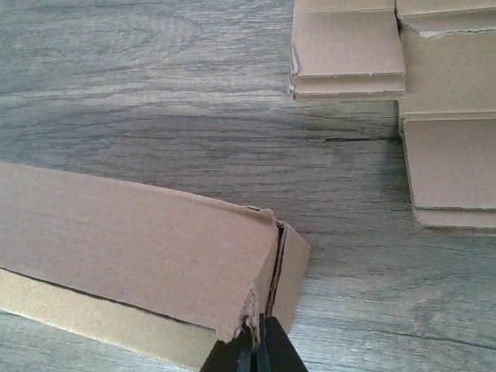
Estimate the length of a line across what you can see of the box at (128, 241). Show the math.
Physical size ≈ 5.3 cm
Edge pixels: (108, 342), (141, 184)
Size in pixels = sqrt((141 - 108)^2 + (342 - 184)^2) = 161 px
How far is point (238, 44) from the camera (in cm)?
21.9
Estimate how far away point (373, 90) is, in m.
0.17
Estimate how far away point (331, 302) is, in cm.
18.6
